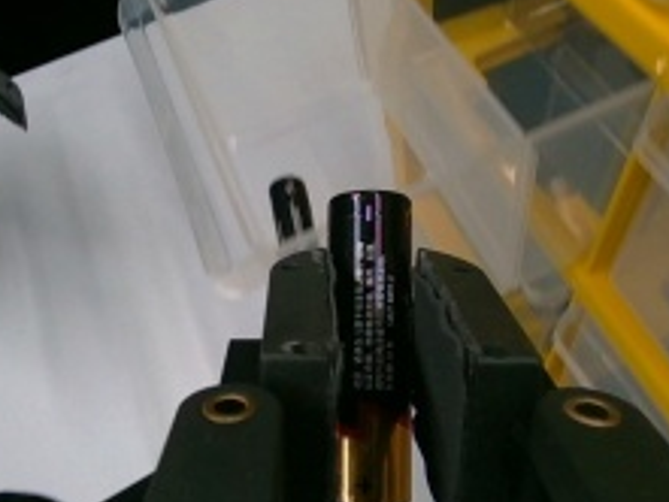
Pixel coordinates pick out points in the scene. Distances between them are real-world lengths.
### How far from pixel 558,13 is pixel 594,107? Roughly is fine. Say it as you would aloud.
Thirteen centimetres

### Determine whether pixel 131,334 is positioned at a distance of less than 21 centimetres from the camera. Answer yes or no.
No

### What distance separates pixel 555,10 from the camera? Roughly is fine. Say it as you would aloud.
Twenty-six centimetres

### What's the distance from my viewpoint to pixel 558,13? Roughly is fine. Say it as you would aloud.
Twenty-six centimetres

